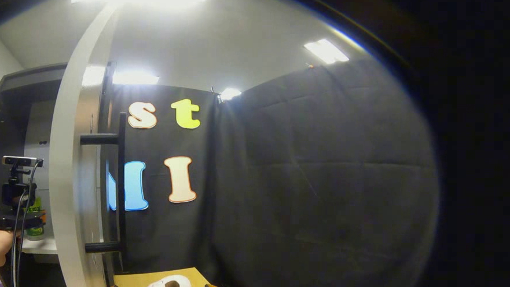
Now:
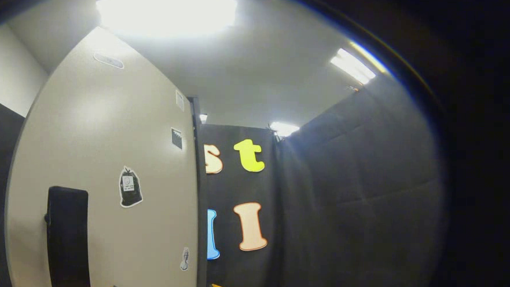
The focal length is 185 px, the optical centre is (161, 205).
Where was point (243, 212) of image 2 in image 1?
[173, 165]
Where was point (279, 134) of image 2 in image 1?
[221, 97]
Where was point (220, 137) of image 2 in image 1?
[159, 96]
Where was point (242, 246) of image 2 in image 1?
[172, 198]
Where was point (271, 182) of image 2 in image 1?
[205, 139]
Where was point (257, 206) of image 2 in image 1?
[188, 160]
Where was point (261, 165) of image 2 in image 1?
[196, 123]
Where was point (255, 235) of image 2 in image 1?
[185, 188]
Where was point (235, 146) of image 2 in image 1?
[173, 105]
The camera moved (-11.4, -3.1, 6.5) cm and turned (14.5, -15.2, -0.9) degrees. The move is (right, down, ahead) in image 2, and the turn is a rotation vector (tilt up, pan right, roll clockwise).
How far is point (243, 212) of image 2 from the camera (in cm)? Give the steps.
Same point in image 1: (173, 165)
Lens distortion: too large to triangulate
Depth by eye: about 98.9 cm
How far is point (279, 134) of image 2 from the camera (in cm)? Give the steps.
Same point in image 1: (221, 97)
Lens distortion: too large to triangulate
Depth by eye: about 116.4 cm
